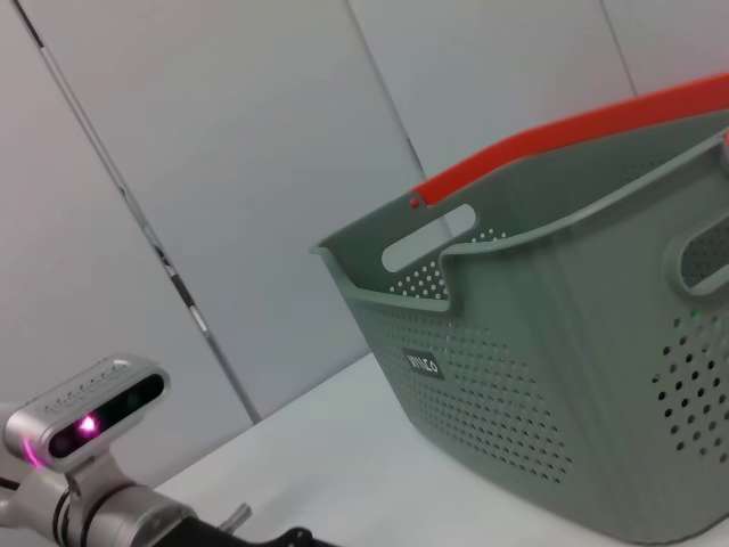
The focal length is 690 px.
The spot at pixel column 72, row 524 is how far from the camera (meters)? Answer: 0.419 m.
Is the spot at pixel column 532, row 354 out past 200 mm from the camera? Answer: Yes.
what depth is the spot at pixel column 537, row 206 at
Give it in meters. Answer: 0.693 m.
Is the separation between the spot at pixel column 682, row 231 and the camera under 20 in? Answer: Yes.
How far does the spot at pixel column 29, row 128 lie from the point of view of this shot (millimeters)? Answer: 778 mm.
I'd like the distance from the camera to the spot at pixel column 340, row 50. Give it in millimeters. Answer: 884 mm.
